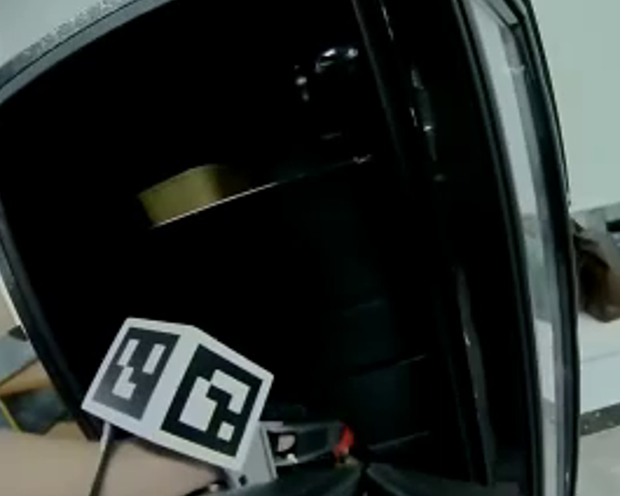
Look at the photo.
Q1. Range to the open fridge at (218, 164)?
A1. 42.1 cm

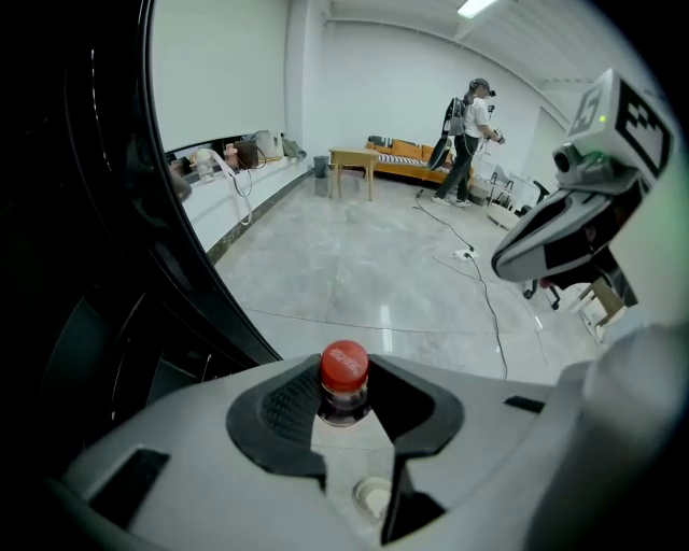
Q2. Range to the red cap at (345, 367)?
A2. 10.0 cm

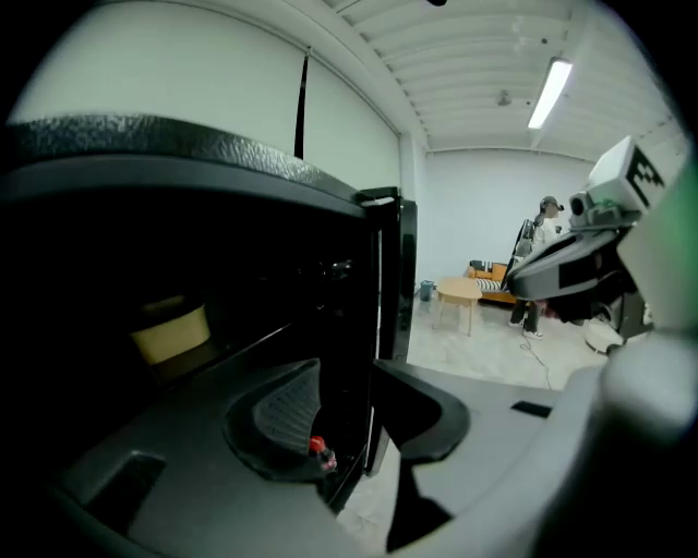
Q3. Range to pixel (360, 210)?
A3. 19.0 cm

